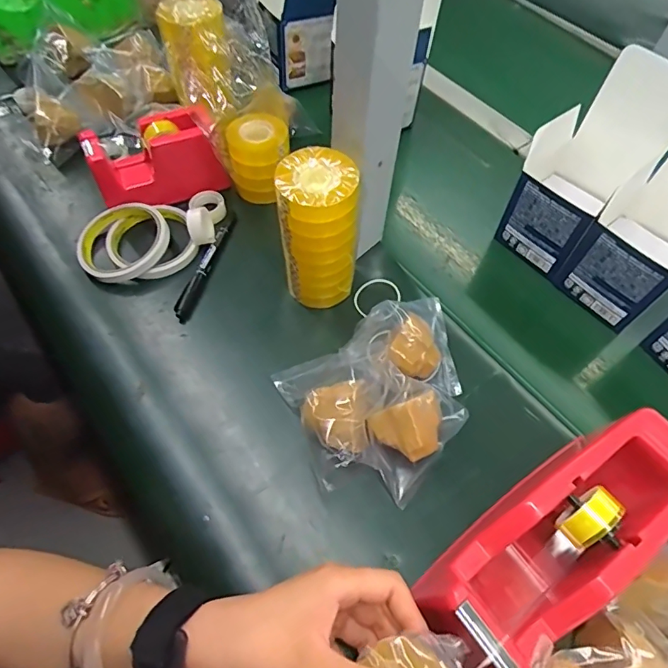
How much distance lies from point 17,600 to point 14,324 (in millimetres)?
425

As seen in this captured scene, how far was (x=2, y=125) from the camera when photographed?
0.534 meters

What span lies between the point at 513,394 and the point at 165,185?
399 mm

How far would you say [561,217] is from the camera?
446 millimetres

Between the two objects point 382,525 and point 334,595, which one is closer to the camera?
point 334,595

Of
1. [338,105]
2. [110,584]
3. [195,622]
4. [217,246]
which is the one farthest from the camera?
[217,246]

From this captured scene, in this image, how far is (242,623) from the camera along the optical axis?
254 millimetres

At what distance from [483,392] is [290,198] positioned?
0.784 ft

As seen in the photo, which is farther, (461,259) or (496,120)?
(496,120)

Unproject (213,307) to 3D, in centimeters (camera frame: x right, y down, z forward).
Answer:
(-11.6, -2.6, 45.8)

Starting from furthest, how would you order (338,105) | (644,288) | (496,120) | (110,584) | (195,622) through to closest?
(496,120) → (644,288) → (338,105) → (110,584) → (195,622)

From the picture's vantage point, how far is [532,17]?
74.7 cm

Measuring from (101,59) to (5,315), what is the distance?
13.45 inches

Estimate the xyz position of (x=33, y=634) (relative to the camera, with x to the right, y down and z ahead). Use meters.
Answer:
(-0.190, 0.190, 0.302)

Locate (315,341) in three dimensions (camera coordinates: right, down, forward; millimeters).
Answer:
(-17, 7, 449)

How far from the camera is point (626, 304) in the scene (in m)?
0.441

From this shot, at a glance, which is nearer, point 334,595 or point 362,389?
point 334,595

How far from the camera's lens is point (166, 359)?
1.382 ft

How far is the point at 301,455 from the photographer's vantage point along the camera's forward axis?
386mm

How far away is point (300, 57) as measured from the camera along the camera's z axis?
23.44 inches

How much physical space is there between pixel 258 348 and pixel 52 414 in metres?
0.465

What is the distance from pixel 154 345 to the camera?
0.426 metres

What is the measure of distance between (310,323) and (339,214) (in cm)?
13.5
